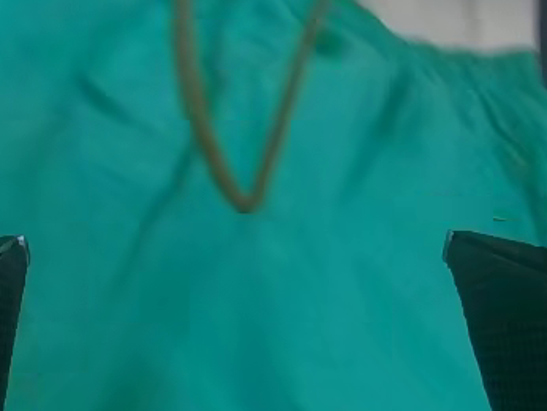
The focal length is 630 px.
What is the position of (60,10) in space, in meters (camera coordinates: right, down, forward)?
(-0.087, -0.080, 0.245)

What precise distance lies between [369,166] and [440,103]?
71 mm

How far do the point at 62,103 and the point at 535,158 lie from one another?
236mm

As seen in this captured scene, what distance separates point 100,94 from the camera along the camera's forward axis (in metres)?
0.232

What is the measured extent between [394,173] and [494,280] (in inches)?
7.33

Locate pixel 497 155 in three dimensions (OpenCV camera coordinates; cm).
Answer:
(10.8, -2.5, 32.2)

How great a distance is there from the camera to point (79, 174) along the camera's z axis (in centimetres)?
21.2

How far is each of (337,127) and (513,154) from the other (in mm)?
104

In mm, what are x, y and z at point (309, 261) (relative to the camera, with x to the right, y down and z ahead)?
(12, 20, 229)

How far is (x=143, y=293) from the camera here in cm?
19.9

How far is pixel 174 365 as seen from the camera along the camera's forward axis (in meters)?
0.191

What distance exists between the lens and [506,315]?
3.62 inches

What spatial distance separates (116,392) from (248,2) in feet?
0.634

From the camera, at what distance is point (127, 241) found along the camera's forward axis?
20.6cm

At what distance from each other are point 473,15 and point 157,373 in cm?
33.8

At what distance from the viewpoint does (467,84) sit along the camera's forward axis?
1.111ft

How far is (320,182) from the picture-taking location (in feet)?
0.834

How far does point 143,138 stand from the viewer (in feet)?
0.752
